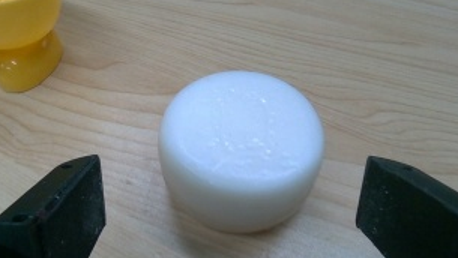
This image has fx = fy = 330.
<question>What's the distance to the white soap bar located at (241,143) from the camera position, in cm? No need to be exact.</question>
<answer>About 12 cm</answer>
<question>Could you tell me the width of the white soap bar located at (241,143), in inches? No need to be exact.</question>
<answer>About 2 in</answer>
